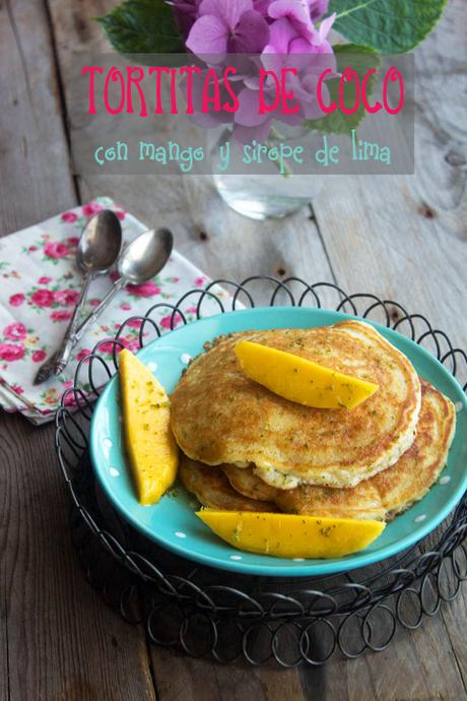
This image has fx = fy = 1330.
Depth to the silver spoon at [92, 266], please.
A: 488mm
B: 800mm
B
What's the camera's distance to the spoon handle at [67, 339]?
A: 1290mm
B: 744mm
B
Measure the straight-line distance from the silver spoon at [92, 266] to the purple flower petal at [208, 39].
A: 298mm
B: 161mm
B
depth of the coconut pancake at [290, 426]
A: 358mm
B: 1785mm
C: 1045mm
D: 612mm
D
Work out how far the mango slice at [291, 533] is from the camera's viewpoint.
A: 588mm
B: 367mm
C: 229mm
D: 942mm
A
